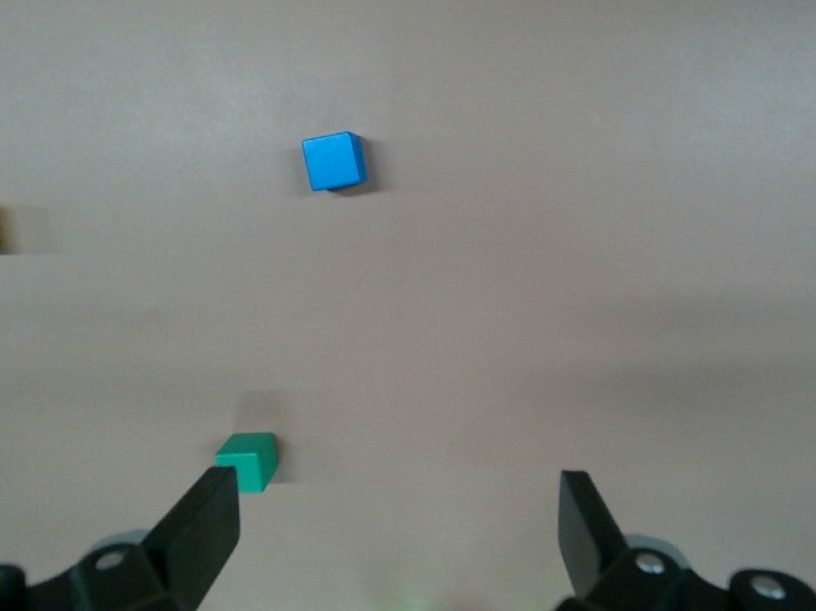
Edge to edge, how wide is the blue block near x=334, y=159?
~5.5 cm
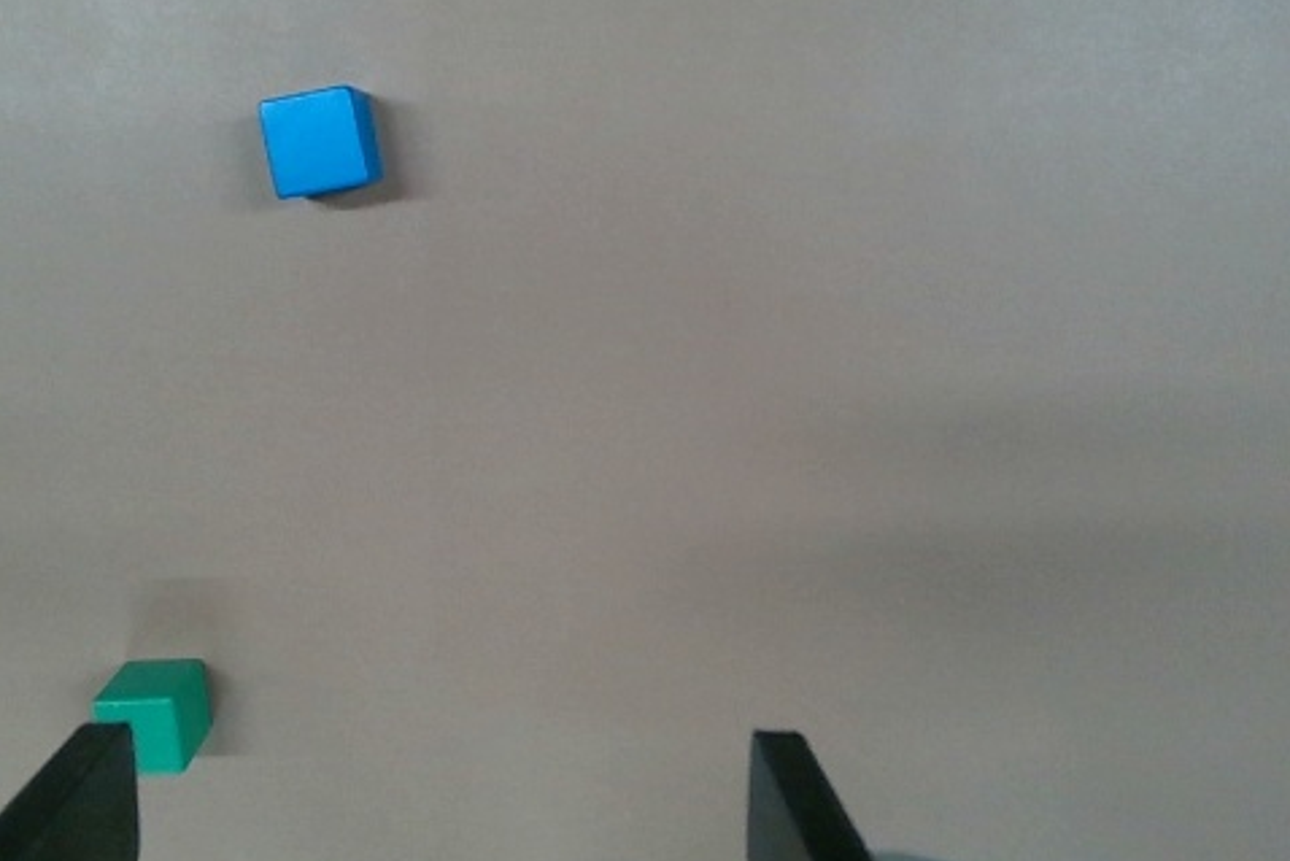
Edge to edge, how wide is the small matte bright-blue cube near x=319, y=136?
~5.3 cm
